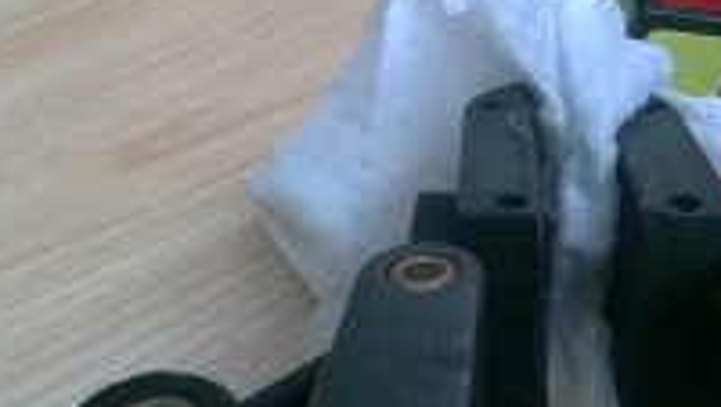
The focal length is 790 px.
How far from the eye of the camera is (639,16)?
0.103m

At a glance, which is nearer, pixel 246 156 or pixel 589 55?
pixel 589 55

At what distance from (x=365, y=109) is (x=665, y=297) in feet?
0.147

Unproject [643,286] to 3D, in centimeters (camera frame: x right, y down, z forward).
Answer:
(2.7, 0.8, 7.2)

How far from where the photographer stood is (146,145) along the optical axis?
0.162 metres

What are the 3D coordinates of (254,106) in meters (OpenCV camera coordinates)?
(-0.021, -0.020, 0.166)

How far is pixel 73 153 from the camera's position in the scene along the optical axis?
0.162 metres

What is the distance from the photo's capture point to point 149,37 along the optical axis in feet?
0.580

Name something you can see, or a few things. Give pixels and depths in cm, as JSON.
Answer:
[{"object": "white wipe", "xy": [423, 102], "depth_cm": 9.7}]

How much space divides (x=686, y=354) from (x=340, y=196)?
4.7 cm

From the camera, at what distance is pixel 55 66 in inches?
6.82

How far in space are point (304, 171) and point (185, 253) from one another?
5.1 centimetres

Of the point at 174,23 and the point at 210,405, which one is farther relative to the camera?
the point at 174,23

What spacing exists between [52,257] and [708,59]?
0.116 meters

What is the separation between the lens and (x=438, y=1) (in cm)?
9.4

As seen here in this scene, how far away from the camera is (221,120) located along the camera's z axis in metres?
0.165

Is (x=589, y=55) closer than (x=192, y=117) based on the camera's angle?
Yes

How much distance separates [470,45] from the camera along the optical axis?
93mm
